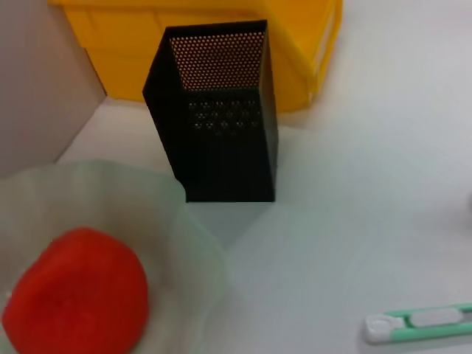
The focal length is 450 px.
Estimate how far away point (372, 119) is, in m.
0.380
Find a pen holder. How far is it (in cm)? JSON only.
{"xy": [222, 119], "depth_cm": 27.9}
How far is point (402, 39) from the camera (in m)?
0.447
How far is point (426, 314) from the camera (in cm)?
25.7
